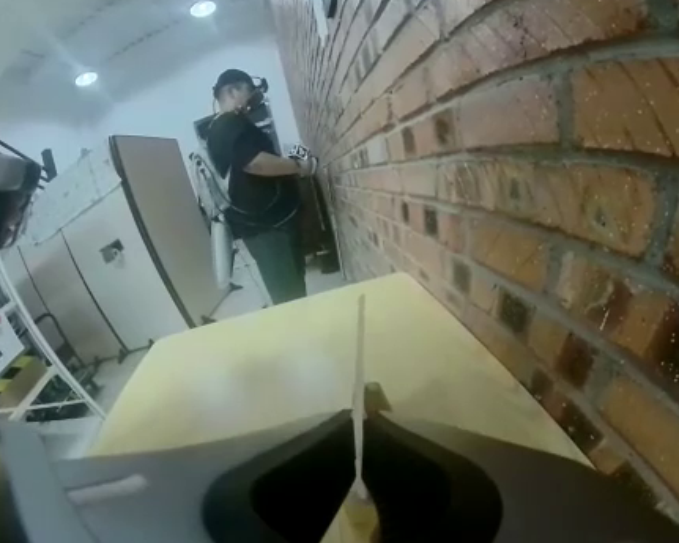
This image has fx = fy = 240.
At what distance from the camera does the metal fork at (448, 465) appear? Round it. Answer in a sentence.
I don't see a metal fork.
Checking: how far is the yellow table at (267, 373) from my camera right now? Round it. Tell me briefly.
Roughly 0.32 m.
what depth is the point at (486, 413) at
Round it. Answer in a sentence.
I'd estimate 0.19 m.
Along the viewing direction, how far away is the point at (301, 386)? Round it. Tell me briefly.
About 0.28 m.
